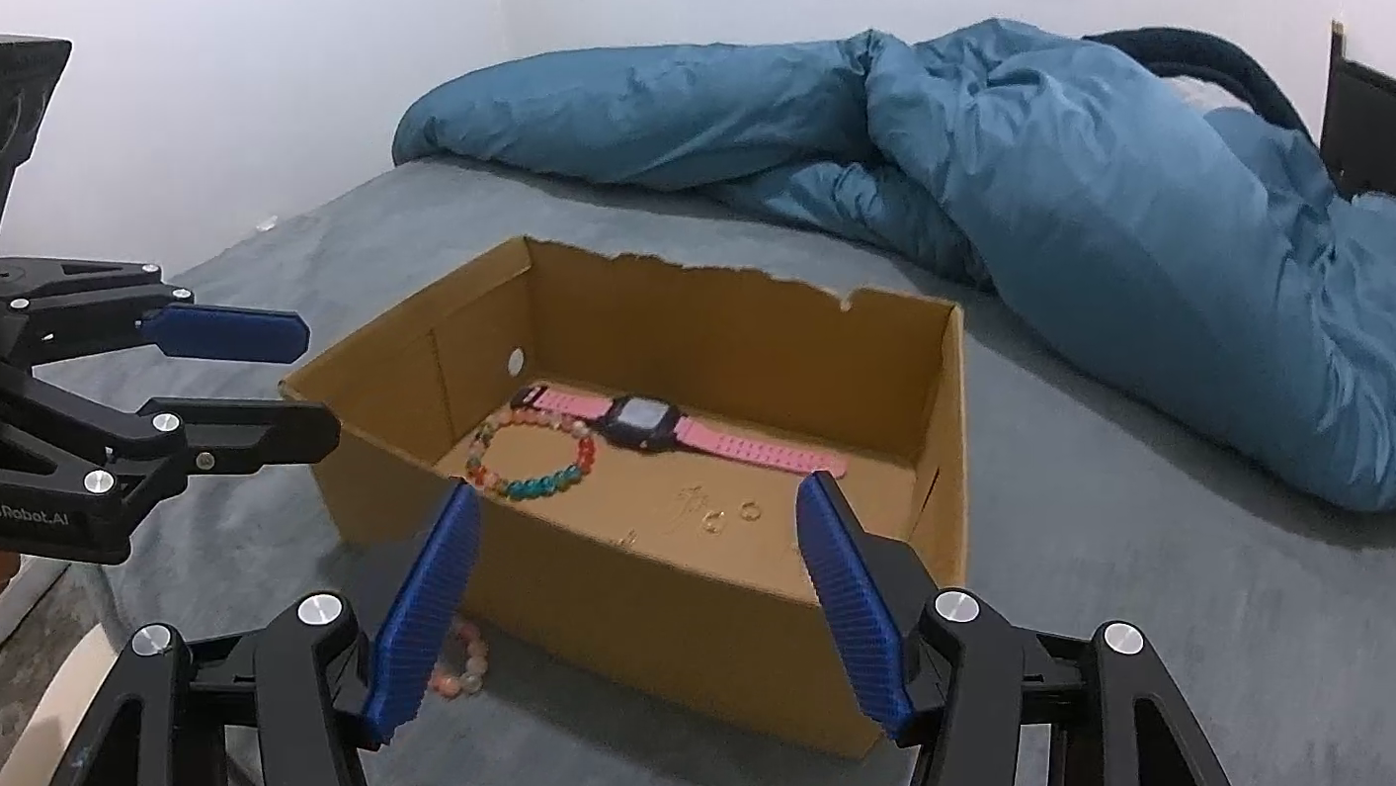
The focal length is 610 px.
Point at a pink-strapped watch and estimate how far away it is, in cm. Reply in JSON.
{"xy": [633, 422], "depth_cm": 38.1}
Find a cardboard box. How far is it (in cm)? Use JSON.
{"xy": [612, 574], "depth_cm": 18.5}
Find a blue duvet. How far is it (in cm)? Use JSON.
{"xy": [996, 168], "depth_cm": 41.3}
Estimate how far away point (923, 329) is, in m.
0.317
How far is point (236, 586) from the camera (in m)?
0.263
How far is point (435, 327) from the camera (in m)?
0.350
